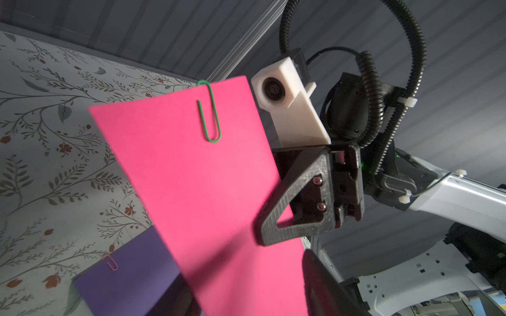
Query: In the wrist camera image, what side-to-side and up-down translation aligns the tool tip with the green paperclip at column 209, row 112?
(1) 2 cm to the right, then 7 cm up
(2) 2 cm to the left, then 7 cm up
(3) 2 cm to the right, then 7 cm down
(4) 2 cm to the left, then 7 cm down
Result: 2
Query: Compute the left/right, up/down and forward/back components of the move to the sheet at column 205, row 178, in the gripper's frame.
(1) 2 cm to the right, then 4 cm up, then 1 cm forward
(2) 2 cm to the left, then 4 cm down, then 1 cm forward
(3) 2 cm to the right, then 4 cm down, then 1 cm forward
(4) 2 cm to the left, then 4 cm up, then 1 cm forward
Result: 4
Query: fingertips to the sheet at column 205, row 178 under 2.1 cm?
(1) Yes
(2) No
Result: 2
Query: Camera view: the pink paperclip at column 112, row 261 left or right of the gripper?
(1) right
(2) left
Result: 2
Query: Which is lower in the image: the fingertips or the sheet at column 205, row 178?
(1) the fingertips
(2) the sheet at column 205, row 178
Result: 1
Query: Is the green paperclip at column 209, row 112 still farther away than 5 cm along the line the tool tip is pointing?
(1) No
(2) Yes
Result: 1
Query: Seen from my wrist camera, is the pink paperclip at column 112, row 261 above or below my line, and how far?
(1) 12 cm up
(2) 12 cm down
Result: 2
